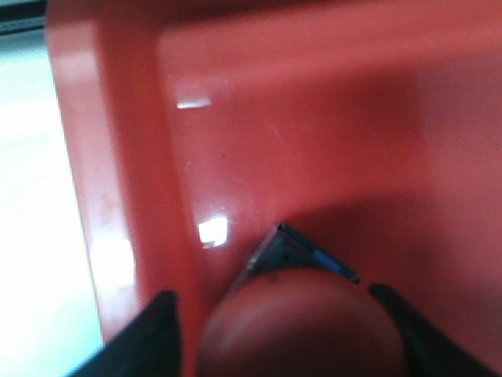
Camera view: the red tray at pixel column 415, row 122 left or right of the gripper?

Right.

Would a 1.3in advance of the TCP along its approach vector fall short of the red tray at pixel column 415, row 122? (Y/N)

Y.

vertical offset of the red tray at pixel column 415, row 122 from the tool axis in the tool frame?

Up by 1.3in.

